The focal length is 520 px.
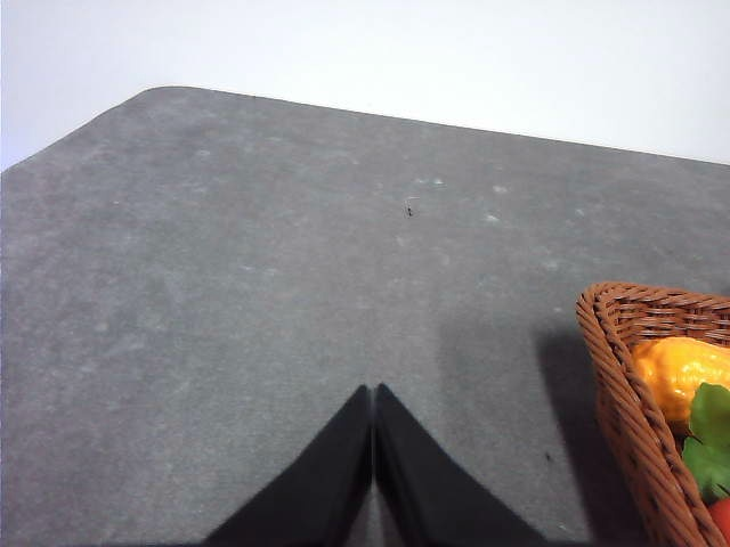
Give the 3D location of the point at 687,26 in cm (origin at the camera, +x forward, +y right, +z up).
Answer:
(65.2, 38.6, 31.0)

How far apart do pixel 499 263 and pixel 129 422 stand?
0.290m

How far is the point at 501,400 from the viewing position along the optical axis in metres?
0.295

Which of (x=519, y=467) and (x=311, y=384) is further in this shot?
(x=311, y=384)

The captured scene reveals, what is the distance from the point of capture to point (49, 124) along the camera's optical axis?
0.735 meters

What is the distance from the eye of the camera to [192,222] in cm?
41.4

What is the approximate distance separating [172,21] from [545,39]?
479mm

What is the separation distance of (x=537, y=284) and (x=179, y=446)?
28.0 centimetres

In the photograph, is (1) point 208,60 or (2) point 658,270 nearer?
(2) point 658,270

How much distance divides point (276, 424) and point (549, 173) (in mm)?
477

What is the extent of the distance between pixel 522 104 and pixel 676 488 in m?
0.622

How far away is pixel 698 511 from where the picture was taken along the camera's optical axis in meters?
0.170

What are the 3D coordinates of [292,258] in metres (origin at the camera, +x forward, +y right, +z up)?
(0.390, -0.066, 0.011)

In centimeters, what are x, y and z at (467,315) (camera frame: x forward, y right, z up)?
(35.9, 6.1, -2.9)

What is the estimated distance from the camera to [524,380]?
31.1 centimetres

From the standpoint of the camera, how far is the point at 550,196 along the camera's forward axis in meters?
0.557

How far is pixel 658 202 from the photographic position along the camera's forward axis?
0.583m

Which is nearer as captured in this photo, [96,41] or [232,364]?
[232,364]

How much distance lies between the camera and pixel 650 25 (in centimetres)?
65.4

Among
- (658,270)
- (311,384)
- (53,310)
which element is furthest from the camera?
(658,270)

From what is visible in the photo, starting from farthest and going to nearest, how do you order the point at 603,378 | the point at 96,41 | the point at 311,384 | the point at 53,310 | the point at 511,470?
the point at 96,41
the point at 53,310
the point at 311,384
the point at 511,470
the point at 603,378

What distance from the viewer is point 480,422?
28.0 cm

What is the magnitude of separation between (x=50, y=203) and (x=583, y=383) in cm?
41.3
